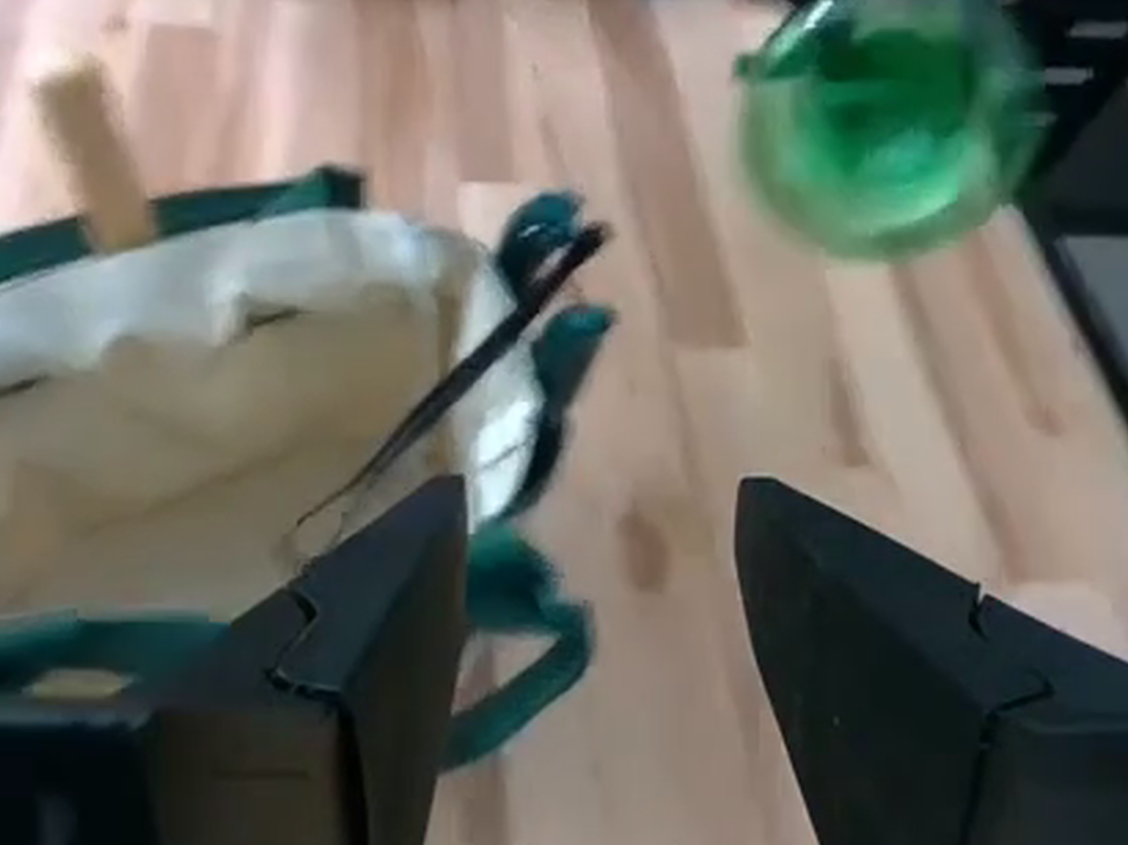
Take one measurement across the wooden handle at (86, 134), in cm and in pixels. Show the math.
True size ≈ 5.3 cm
Edge pixels: (59, 60), (127, 246)
Size in the image = sqrt((127 - 59)^2 + (246 - 60)^2) = 198 px
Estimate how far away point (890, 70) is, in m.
0.264
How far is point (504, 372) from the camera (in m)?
0.233
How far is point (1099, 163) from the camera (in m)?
1.946
